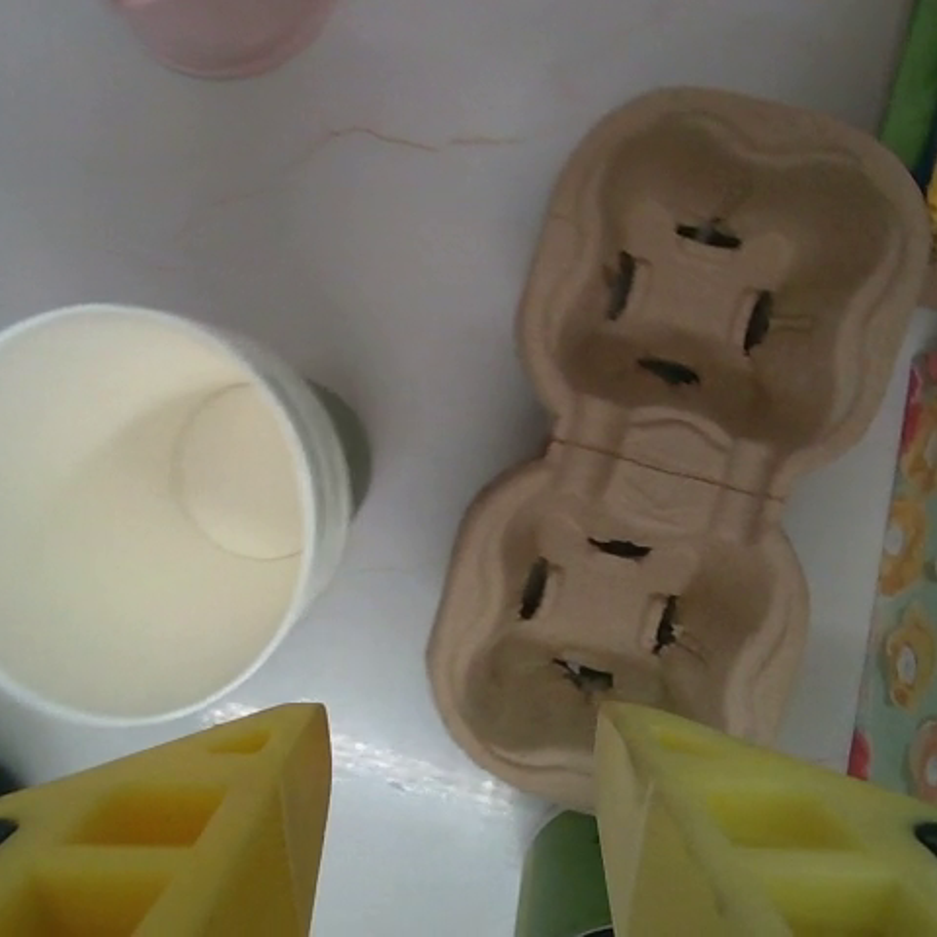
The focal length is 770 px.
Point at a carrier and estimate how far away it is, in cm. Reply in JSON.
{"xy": [672, 448], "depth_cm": 22.1}
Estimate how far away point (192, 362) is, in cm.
21.2
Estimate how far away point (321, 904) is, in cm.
31.3
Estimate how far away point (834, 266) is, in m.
0.229
